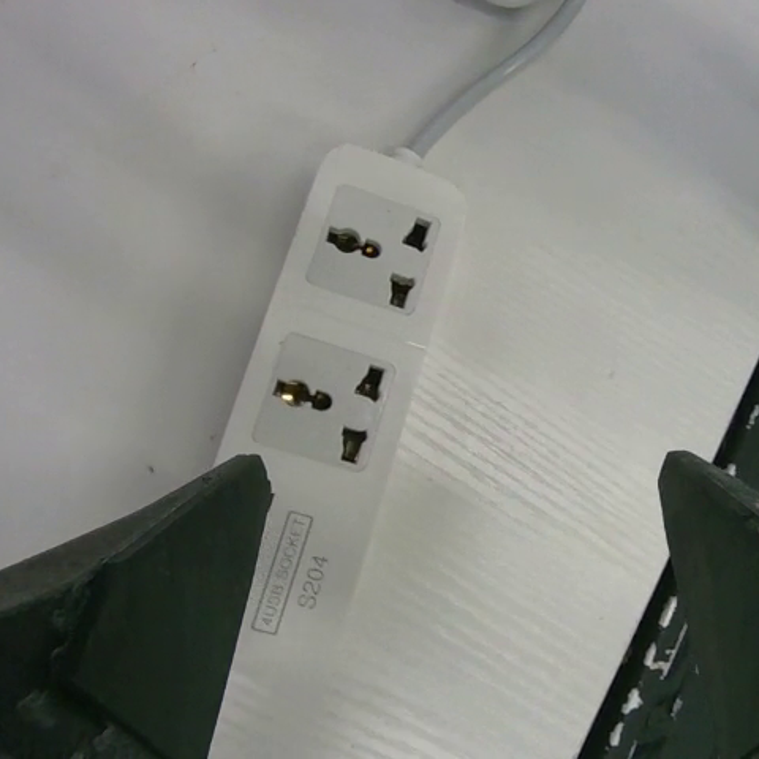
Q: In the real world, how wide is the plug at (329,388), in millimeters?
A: Around 33 mm across.
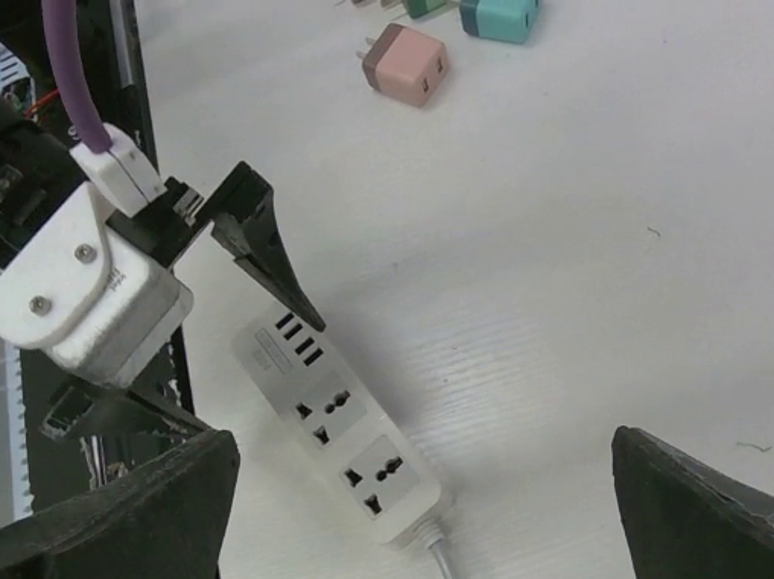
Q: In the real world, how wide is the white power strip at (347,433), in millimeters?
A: Around 47 mm across.
